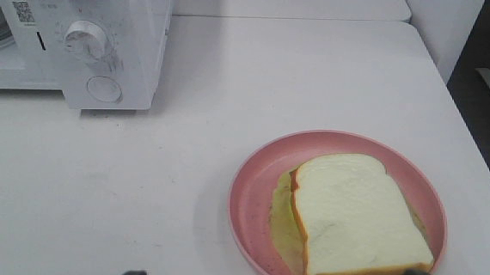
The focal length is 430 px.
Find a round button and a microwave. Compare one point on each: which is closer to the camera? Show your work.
Round button: at (104, 88), depth ≈ 48.0 cm
Microwave: at (96, 51), depth ≈ 42.6 cm
Comparison: 42.6 < 48.0
Closer to the camera: microwave
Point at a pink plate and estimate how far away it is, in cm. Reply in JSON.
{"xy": [254, 182], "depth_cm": 45.0}
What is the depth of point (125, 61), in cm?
45.5
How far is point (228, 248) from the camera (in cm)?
41.0
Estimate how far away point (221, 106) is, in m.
0.546
